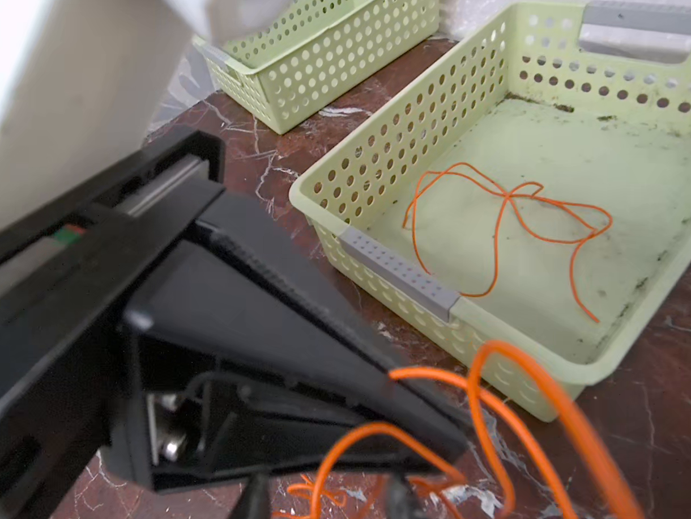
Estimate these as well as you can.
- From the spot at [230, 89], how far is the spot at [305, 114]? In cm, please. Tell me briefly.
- 13.8 cm or so.
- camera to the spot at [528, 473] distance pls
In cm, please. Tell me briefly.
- It's 21.6 cm away.
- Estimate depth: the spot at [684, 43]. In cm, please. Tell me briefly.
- The spot at [684, 43] sits about 30.4 cm away.
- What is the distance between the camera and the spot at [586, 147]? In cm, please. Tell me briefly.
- 35.0 cm, roughly.
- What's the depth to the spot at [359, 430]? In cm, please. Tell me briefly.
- 8.8 cm from the camera.
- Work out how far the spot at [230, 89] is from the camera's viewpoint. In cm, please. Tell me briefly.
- Maybe 53.6 cm.
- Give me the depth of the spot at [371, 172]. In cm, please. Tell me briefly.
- Estimated at 32.4 cm.
